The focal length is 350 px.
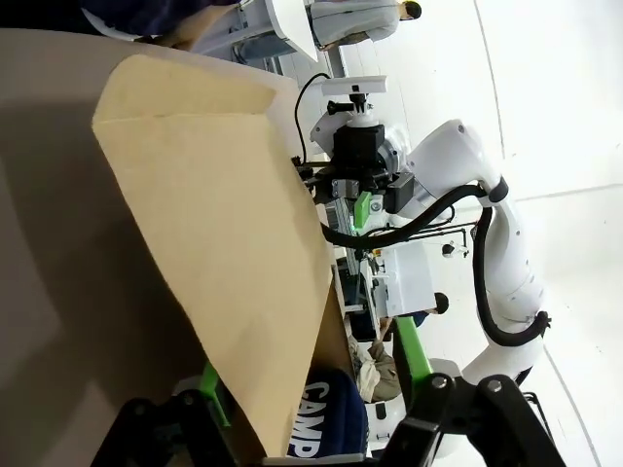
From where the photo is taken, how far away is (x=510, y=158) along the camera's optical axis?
340.5cm

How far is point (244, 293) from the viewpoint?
16.2 centimetres

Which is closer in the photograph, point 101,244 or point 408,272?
point 101,244

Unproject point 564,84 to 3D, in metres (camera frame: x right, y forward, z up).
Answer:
(2.777, 2.913, 1.705)

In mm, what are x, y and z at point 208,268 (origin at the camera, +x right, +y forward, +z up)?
(-41, 138, -12)

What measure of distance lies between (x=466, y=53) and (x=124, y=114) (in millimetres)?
3944

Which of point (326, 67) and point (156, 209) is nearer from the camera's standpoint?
point (156, 209)

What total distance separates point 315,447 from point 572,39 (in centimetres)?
444.7

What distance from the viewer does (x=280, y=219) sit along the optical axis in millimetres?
240

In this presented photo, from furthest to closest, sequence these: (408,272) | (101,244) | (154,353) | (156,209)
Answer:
(408,272)
(154,353)
(101,244)
(156,209)

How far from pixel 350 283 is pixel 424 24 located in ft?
9.047

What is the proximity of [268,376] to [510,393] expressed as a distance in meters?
0.113

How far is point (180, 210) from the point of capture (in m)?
0.129

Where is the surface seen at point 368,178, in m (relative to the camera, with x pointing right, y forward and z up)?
(0.062, 0.381, 0.066)

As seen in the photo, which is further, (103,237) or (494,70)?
(494,70)

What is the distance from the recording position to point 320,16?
2.306 meters

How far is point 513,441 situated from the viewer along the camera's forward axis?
7.2 cm

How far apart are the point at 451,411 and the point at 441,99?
3.857 metres

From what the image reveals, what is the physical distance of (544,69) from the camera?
2928 millimetres

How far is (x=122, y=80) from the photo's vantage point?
9.5 cm

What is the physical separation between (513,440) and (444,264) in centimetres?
307.0

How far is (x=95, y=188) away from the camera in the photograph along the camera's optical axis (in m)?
0.171

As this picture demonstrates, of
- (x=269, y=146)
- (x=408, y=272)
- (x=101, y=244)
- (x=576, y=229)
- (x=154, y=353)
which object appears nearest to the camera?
(x=101, y=244)
